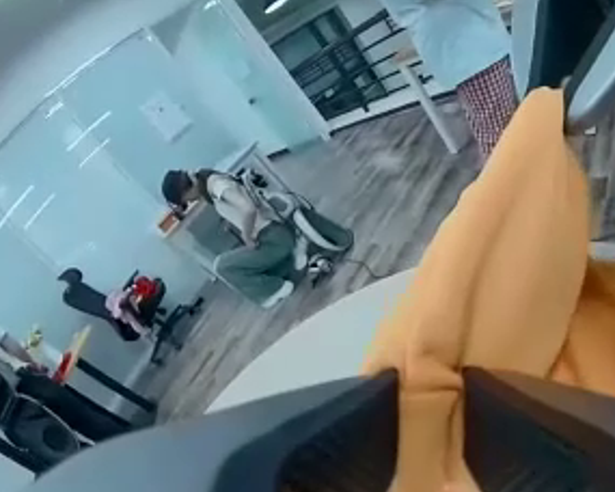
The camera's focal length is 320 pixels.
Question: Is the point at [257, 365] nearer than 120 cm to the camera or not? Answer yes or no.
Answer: yes

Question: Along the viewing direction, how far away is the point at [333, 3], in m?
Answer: approx. 5.061 m

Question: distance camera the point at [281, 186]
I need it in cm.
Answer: approx. 280.7 cm

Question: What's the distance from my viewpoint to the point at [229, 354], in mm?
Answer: approx. 2240 mm

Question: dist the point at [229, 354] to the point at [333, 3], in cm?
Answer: approx. 584.3 cm

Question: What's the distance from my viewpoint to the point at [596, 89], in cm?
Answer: approx. 10.4 cm

